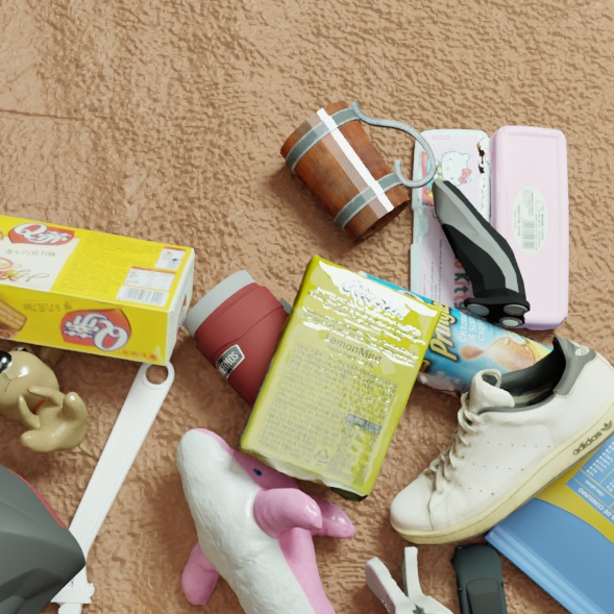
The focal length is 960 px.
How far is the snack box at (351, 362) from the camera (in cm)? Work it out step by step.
Opposite edges: (376, 281), (298, 479)
Real span parallel to the image plane ~ 17.9 cm
Apparent span = sqrt((376 - 298)**2 + (479 - 281)**2) = 213 px
Depth = focal length * real span / apparent span = 960 * 17.9 / 213 = 80.7 cm
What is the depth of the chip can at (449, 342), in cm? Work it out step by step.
Opposite edges: (360, 273), (549, 349)
Real span parallel to the image plane ~ 18.8 cm
Apparent span = sqrt((549 - 360)**2 + (349 - 273)**2) = 204 px
Depth = focal length * real span / apparent span = 960 * 18.8 / 204 = 88.5 cm
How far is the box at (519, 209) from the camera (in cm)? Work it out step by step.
Opposite edges: (519, 126), (521, 327)
Real span parallel to the image plane ~ 19.5 cm
Apparent span = sqrt((521 - 519)**2 + (327 - 126)**2) = 201 px
Depth = focal length * real span / apparent span = 960 * 19.5 / 201 = 93.1 cm
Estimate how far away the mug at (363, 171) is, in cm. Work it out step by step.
Opposite edges: (318, 109), (403, 207)
Real span parallel to the image plane ~ 12.2 cm
Apparent span = sqrt((403 - 318)**2 + (207 - 109)**2) = 130 px
Depth = focal length * real span / apparent span = 960 * 12.2 / 130 = 90.1 cm
